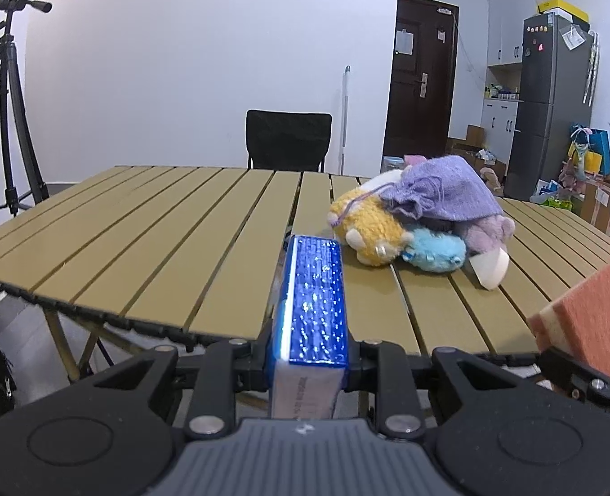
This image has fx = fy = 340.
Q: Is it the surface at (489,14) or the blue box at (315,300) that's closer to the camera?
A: Pretty sure it's the blue box at (315,300).
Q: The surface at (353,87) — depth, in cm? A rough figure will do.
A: Close to 166 centimeters.
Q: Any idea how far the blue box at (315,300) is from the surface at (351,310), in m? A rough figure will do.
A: roughly 0.16 meters
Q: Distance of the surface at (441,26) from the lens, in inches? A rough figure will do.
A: Somewhere near 127 inches.
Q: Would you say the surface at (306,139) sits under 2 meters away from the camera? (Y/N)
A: Y
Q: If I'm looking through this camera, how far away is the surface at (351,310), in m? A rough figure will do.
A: 0.27 meters.
